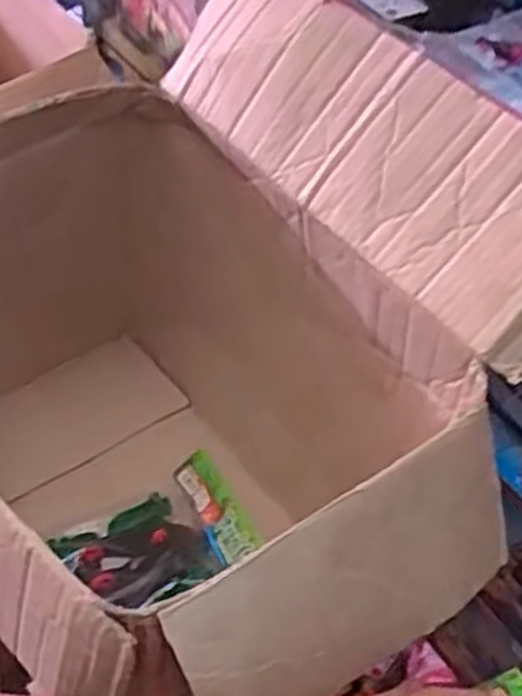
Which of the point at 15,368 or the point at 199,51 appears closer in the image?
the point at 199,51

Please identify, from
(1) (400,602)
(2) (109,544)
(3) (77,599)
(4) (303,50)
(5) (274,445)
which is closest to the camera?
(3) (77,599)

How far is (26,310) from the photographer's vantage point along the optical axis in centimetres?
89.8

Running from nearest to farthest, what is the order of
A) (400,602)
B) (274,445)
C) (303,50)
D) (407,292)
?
(400,602)
(407,292)
(303,50)
(274,445)

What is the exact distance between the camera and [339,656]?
537mm

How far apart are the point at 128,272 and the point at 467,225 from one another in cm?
41.4

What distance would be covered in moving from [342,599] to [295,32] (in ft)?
1.406

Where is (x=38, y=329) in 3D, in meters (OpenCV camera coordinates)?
(-0.238, -0.020, 0.923)

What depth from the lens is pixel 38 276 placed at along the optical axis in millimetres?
873

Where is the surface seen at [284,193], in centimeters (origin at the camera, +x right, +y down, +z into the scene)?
(1.6, -11.6, 69.8)

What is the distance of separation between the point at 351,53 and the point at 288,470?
0.404m

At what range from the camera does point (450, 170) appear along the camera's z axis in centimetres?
63.5

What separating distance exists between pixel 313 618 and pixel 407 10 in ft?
1.592

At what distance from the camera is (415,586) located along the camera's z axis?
1.830 ft

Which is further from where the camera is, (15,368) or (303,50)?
(15,368)

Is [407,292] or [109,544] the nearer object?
[407,292]

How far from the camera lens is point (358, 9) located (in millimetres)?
693

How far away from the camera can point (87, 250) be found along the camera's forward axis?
0.878 meters

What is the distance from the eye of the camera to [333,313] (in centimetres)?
75.3

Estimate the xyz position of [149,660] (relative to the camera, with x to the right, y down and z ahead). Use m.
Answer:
(-0.062, 0.175, 0.469)

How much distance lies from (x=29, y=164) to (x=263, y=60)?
229 mm

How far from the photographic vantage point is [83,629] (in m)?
0.475

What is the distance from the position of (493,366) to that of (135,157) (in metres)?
0.399
